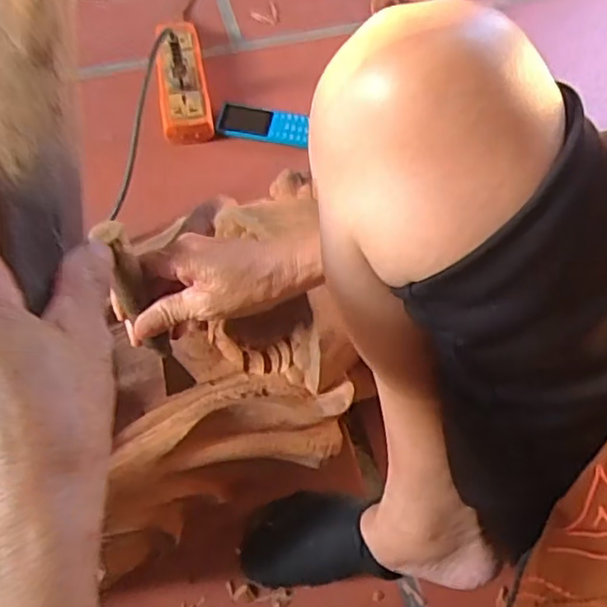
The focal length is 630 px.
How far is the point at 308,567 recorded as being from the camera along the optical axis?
581mm

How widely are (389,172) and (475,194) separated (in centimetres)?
3.8

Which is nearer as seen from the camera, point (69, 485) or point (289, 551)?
point (69, 485)

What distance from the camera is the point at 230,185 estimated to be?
2.647 ft

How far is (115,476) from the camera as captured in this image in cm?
46.8

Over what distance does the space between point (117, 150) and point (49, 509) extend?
0.75 m

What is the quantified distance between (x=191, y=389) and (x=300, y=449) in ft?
0.34

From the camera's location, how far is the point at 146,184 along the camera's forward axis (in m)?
0.83

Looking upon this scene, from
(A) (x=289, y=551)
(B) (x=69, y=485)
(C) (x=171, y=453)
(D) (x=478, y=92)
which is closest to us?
(B) (x=69, y=485)

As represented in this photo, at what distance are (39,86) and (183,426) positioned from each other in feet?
0.94

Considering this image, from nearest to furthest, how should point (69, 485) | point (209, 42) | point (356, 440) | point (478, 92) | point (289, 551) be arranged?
point (69, 485) → point (478, 92) → point (289, 551) → point (356, 440) → point (209, 42)

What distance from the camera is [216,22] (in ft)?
3.08

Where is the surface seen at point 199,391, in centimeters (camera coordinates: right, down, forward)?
(-8.6, 7.3, 52.3)

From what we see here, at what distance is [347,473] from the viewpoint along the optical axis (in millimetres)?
629

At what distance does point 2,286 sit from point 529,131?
0.731 ft

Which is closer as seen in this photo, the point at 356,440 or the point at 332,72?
the point at 332,72

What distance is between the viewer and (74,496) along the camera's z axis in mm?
196

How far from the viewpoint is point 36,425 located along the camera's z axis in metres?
0.20

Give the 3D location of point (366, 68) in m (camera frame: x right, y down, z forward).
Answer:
(0.027, -0.101, 0.272)

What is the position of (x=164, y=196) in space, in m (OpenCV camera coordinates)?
(-0.181, -0.139, 0.823)

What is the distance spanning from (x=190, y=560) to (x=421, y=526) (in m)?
0.24

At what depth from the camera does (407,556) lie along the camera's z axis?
19.91 inches

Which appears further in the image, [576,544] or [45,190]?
[576,544]
